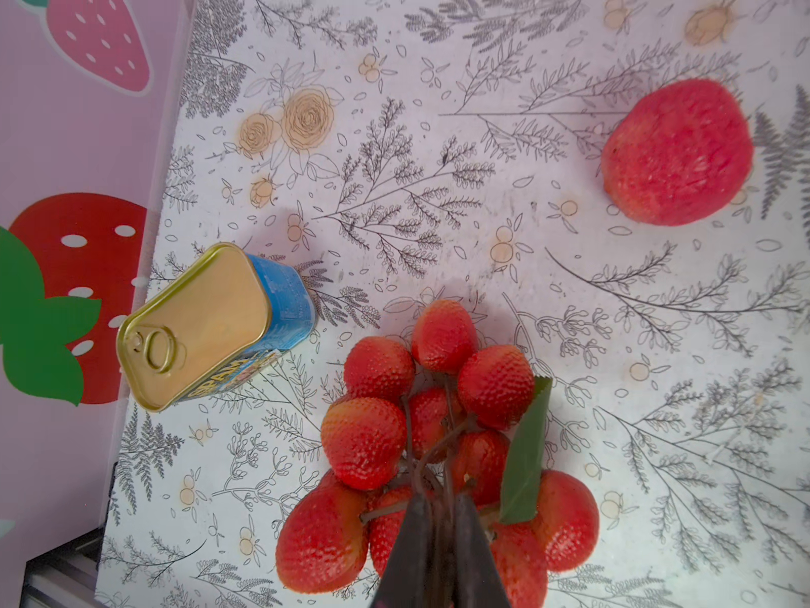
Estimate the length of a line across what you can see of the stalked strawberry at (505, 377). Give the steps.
Real span ~ 3.3 cm
Edge pixels: (471, 412), (525, 358)
Span in pixels = sqrt((525 - 471)**2 + (412 - 358)**2) = 76 px
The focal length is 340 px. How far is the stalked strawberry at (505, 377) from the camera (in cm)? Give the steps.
Distance from the camera = focal length * real span / span in pixels = 340 * 3.3 / 76 = 14.8 cm
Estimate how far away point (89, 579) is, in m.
0.269
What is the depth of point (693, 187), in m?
0.133
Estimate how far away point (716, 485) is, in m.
0.166
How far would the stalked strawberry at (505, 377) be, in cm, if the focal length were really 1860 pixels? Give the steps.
Distance from the camera = focal length * real span / span in pixels = 1860 * 3.3 / 76 = 80.8 cm
